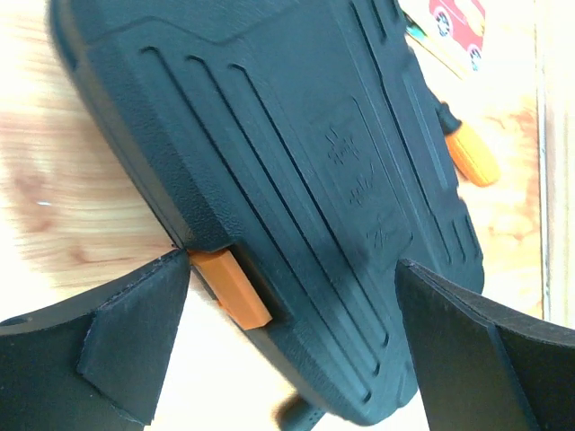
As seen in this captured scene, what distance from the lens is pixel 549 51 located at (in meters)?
0.350

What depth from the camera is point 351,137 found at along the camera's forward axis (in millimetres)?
149

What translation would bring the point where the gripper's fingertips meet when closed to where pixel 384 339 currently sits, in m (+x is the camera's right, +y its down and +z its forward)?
(0.045, 0.040, 0.018)

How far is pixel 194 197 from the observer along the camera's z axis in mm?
112

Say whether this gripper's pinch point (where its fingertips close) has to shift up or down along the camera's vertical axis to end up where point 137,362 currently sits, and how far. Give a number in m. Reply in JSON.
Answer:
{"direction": "down", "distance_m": 0.023}

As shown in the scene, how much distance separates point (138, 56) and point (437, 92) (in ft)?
0.820

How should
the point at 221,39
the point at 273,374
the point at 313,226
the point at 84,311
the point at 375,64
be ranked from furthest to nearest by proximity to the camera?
the point at 273,374
the point at 375,64
the point at 313,226
the point at 221,39
the point at 84,311

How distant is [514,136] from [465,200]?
0.103m

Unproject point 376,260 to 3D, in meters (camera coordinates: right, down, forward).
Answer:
(0.038, 0.019, 0.160)

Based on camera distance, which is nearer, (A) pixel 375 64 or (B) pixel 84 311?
(B) pixel 84 311

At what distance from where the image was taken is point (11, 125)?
5.44 inches

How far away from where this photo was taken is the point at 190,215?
0.374ft

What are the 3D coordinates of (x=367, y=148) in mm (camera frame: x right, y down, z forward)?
(33, -31, 154)

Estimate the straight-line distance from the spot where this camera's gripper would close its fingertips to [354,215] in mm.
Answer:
33

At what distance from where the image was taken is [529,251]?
0.399 metres

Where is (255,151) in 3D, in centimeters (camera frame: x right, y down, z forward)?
(-1.3, -2.4, 12.3)

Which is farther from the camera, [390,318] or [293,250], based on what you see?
[390,318]

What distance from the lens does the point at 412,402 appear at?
303mm

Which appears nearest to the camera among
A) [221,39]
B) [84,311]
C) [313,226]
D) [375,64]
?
[84,311]

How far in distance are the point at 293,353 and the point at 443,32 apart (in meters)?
0.267

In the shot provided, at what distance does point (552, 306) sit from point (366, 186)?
0.411 m

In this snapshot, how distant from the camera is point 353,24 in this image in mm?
150

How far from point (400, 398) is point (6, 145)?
212 millimetres

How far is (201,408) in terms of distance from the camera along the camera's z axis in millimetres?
194

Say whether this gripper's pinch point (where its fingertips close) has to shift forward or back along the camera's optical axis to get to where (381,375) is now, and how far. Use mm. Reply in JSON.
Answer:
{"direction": "forward", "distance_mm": 19}

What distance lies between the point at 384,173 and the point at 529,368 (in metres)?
0.109

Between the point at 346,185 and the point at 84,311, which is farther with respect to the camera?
the point at 346,185
